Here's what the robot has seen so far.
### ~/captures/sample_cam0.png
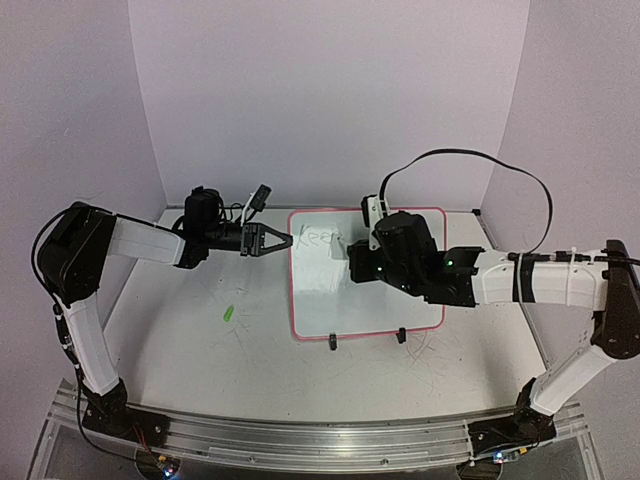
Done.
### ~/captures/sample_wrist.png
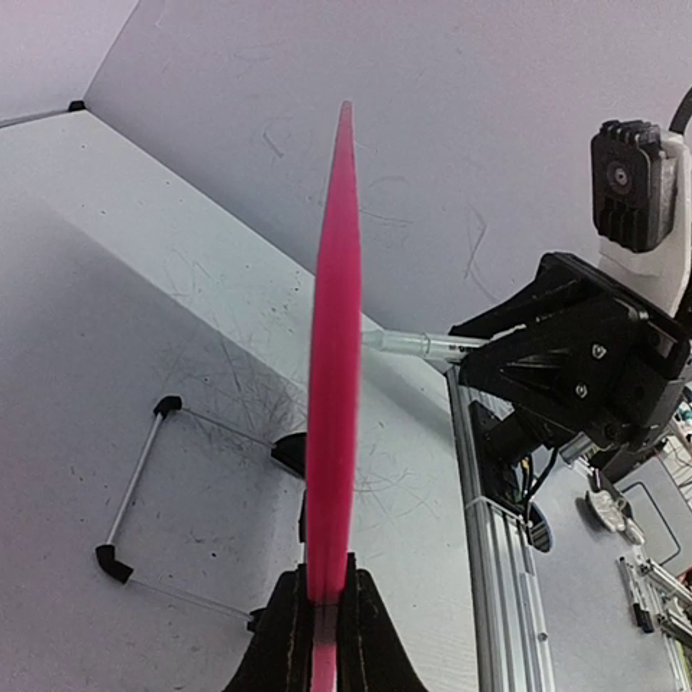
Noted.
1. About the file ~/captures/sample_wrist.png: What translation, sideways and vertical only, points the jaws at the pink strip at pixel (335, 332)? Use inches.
Right by 0.0 inches, up by 2.4 inches
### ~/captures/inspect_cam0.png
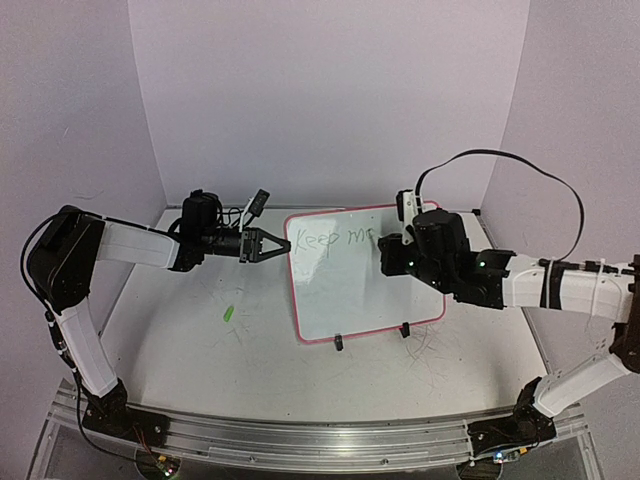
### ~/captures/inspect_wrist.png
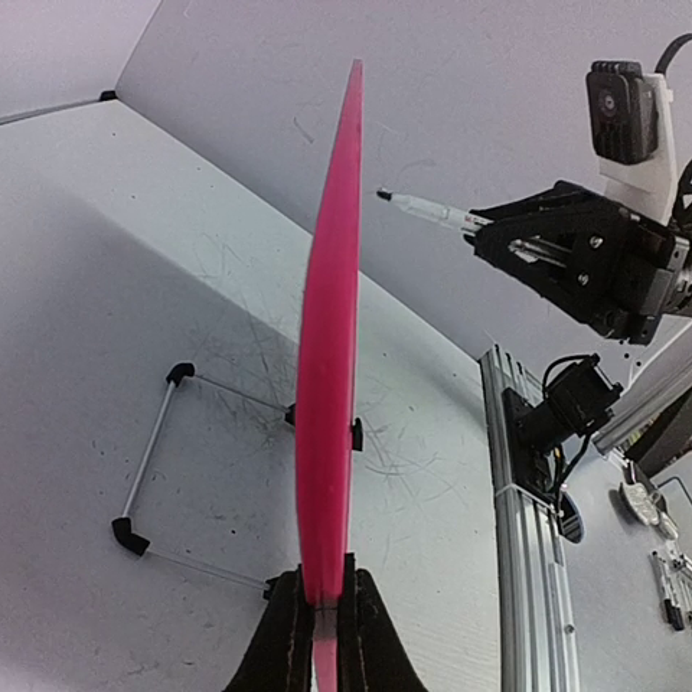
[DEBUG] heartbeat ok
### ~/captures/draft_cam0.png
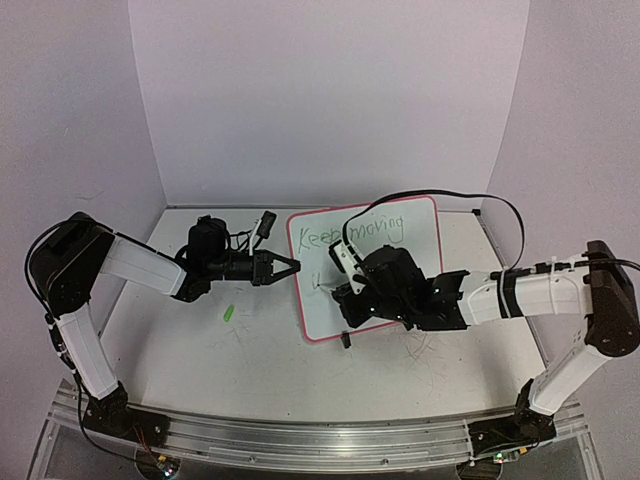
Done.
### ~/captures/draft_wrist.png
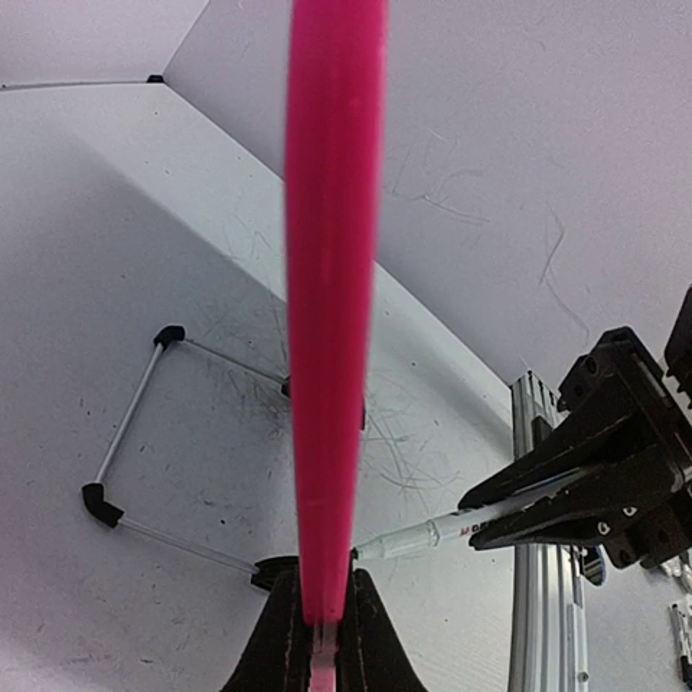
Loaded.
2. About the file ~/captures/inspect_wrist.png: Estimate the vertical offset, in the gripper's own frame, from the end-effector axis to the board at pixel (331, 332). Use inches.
Up by 2.4 inches
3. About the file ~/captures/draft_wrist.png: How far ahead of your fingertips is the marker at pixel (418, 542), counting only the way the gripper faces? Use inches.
1.8 inches
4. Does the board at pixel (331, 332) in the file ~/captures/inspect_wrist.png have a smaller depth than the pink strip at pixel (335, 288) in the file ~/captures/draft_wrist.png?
No
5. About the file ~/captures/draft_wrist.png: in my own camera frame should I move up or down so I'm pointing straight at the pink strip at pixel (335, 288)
Up
